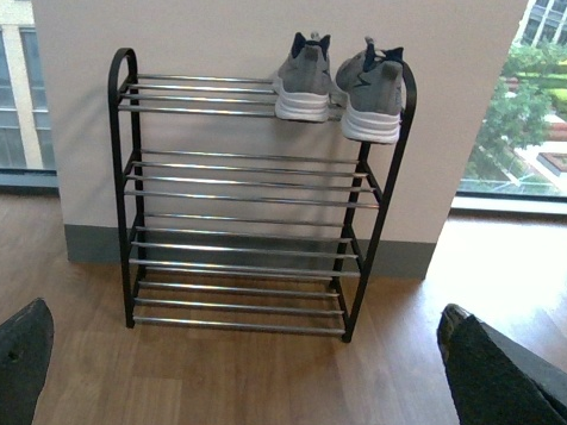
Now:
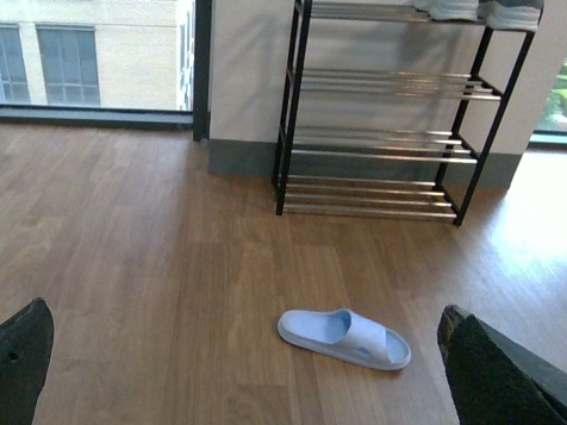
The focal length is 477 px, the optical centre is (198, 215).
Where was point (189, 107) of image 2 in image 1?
hidden
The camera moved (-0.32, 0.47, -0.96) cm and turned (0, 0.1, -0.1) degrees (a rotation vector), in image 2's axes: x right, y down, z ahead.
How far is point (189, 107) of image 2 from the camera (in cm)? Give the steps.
Same point in image 1: hidden, so can't triangulate
Depth by eye ≈ 165.7 cm
